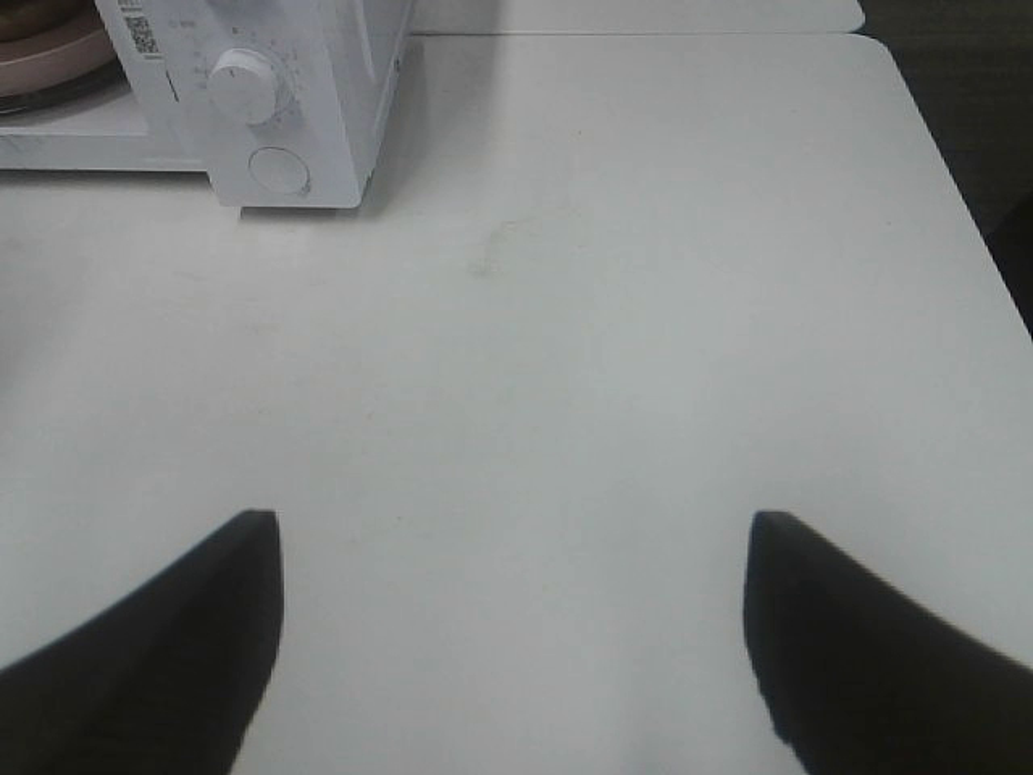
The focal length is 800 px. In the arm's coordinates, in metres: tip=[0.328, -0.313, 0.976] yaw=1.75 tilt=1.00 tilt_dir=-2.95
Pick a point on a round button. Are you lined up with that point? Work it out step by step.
Round button: at (278, 170)
Spot straight below the gripper: below the picture
Offset right in the picture ≈ -0.145 m
Offset up in the picture ≈ 0.346 m
Picture right, in the arm's axes = (cos(yaw), sin(yaw)) = (cos(1.75), sin(1.75)) = (-0.178, 0.984)
Picture up, in the arm's axes = (-sin(yaw), cos(yaw)) = (-0.984, -0.178)
Move = offset right · picture right + offset up · picture up = -0.145 · (-0.178, 0.984) + 0.346 · (-0.984, -0.178) = (-0.315, -0.204) m
New position = tip + move = (0.328, -0.313) + (-0.315, -0.204) = (0.013, -0.517) m
Distance to move = √((-0.315)² + (-0.204)²) = 0.375 m
Lined up (within 0.02 m)? 0.375 ≥ 0.02, so no
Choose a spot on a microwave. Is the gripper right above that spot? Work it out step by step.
Microwave: at (263, 96)
Spot straight below the gripper: below the picture
Offset right in the picture ≈ -0.135 m
Offset up in the picture ≈ 0.333 m
Picture right, in the arm's axes = (cos(yaw), sin(yaw)) = (cos(1.75), sin(1.75)) = (-0.178, 0.984)
Picture up, in the arm's axes = (-sin(yaw), cos(yaw)) = (-0.984, -0.178)
Move = offset right · picture right + offset up · picture up = -0.135 · (-0.178, 0.984) + 0.333 · (-0.984, -0.178) = (-0.304, -0.192) m
New position = tip + move = (0.328, -0.313) + (-0.304, -0.192) = (0.024, -0.505) m
Distance to move = √((-0.304)² + (-0.192)²) = 0.360 m
Lined up (within 0.02 m)? 0.360 ≥ 0.02, so no
